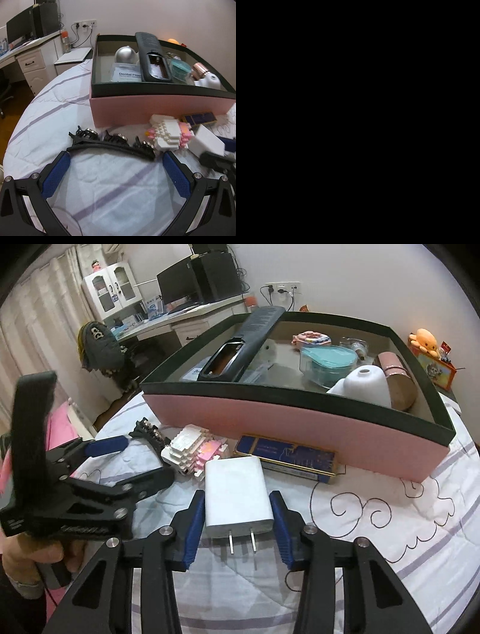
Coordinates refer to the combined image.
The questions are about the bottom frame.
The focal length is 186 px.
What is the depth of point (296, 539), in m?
0.073
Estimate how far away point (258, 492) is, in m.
0.109
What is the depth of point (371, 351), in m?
0.206
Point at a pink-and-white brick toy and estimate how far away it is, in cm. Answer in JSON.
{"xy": [195, 452], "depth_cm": 14.4}
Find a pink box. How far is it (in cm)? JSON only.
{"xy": [300, 429], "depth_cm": 12.3}
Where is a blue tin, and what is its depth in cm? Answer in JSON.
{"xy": [285, 458], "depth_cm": 13.0}
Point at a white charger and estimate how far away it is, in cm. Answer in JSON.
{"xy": [237, 499], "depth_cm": 10.6}
